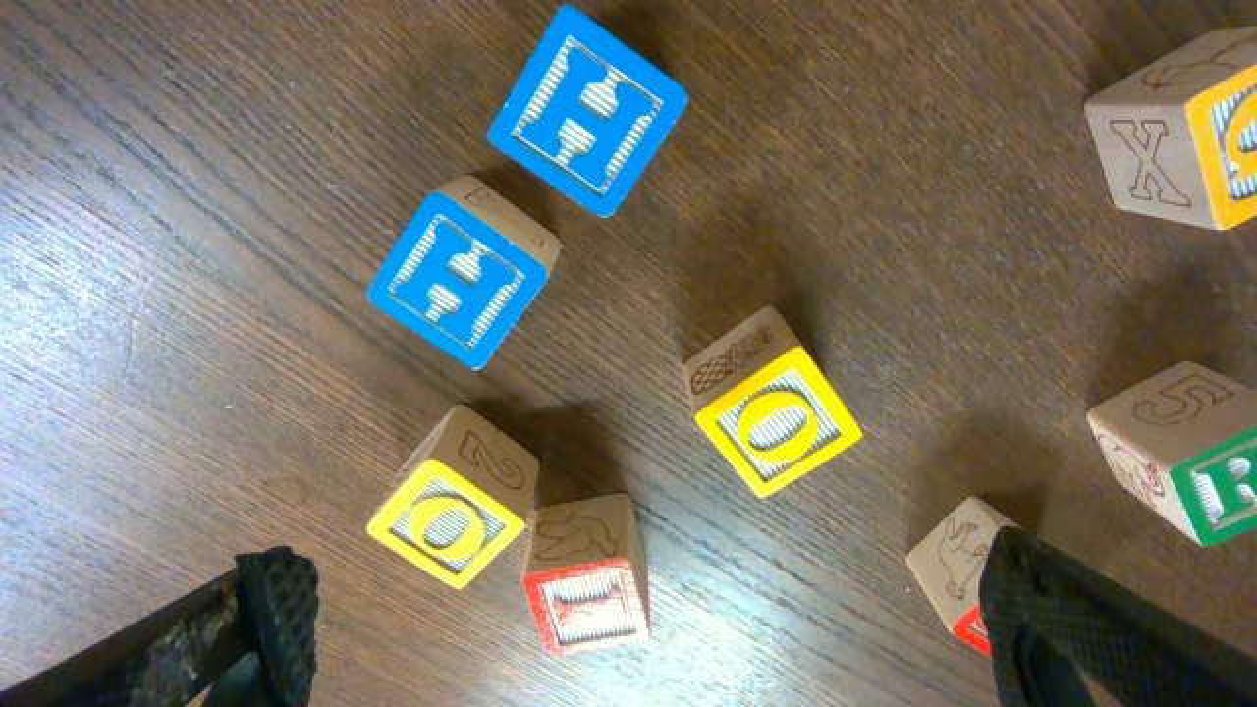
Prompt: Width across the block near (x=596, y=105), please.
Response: roughly 0.029 meters

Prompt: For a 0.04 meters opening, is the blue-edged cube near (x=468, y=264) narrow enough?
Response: yes

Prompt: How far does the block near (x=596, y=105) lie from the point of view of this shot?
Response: roughly 0.125 meters

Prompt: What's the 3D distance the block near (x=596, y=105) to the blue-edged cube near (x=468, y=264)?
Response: roughly 0.042 meters

